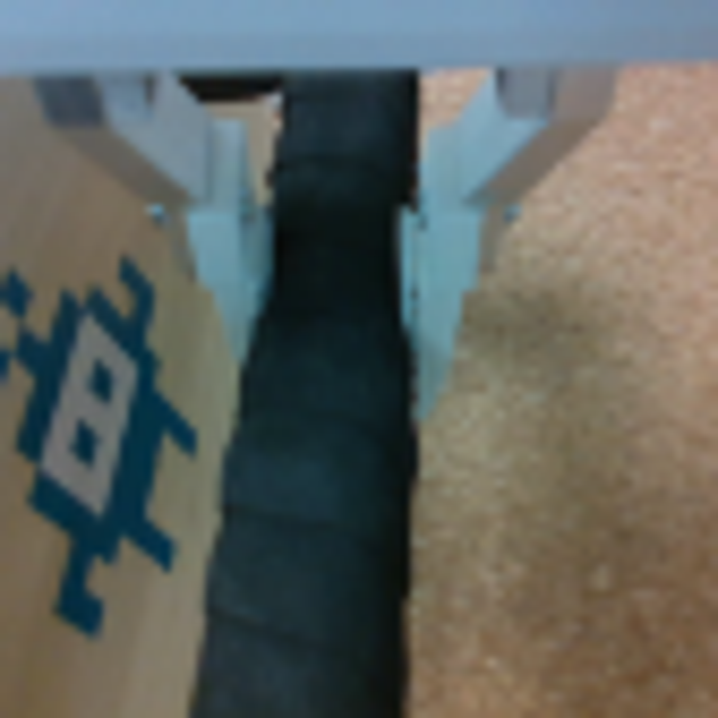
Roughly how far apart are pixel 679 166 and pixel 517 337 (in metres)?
0.10

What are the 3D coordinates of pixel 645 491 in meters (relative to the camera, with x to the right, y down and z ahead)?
(0.087, 0.041, 0.284)

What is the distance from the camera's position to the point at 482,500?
297 millimetres

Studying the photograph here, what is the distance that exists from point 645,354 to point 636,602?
89 millimetres

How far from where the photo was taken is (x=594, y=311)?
0.33m

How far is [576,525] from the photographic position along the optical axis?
28.3 cm

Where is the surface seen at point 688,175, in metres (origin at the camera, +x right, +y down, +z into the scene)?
(0.125, -0.072, 0.353)

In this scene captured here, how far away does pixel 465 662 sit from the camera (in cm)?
27.0

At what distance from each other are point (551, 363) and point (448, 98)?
0.16 metres

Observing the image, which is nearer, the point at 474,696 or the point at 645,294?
the point at 474,696

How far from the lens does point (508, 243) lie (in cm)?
35.9

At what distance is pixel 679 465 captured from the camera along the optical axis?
0.28 metres

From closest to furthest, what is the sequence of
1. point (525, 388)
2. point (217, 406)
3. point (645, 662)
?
point (217, 406), point (645, 662), point (525, 388)

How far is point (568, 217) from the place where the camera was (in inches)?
14.06

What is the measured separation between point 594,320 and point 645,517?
79mm

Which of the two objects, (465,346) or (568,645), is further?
(465,346)

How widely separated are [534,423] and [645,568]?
0.202 ft

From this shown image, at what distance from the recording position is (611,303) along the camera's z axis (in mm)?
329

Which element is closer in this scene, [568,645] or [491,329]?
[568,645]

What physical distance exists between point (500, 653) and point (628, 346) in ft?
0.38

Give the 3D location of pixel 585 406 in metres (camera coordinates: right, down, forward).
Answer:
(0.074, 0.016, 0.307)

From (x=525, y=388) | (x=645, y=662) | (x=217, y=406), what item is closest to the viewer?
(x=217, y=406)

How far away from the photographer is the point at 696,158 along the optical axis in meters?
0.36
